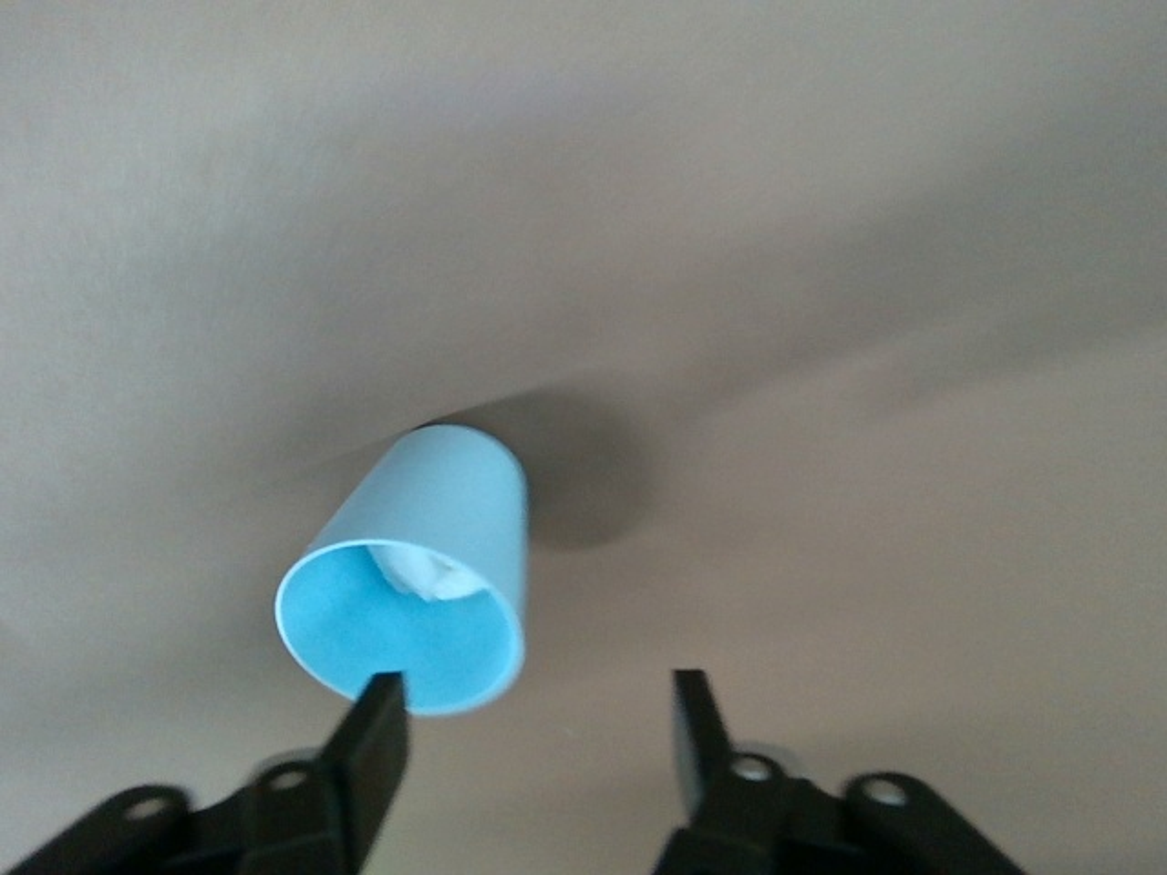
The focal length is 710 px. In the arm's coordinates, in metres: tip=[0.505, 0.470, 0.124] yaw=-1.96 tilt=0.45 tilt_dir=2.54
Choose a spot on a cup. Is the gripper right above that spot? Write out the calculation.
Cup: pixel (411, 575)
Going straight down, the gripper lands at: (587, 426)
Gap right in the picture ≈ -0.062 m
Gap up in the picture ≈ -0.041 m
Picture right, in the arm's axes = (cos(yaw), sin(yaw)) = (cos(-1.96), sin(-1.96)) = (-0.379, -0.925)
Picture up, in the arm's axes = (-sin(yaw), cos(yaw)) = (0.925, -0.379)
Move = gap right · picture right + gap up · picture up = -0.062 · (-0.379, -0.925) + (-0.041) · (0.925, -0.379) = (-0.014, 0.073) m
Goal = tip + move = (0.505, 0.470) + (-0.014, 0.073) = (0.491, 0.543) m
Length of the move = √((-0.014)² + 0.073²) = 0.074 m
Lined up (within 0.02 m)? 0.074 ≥ 0.02, so no
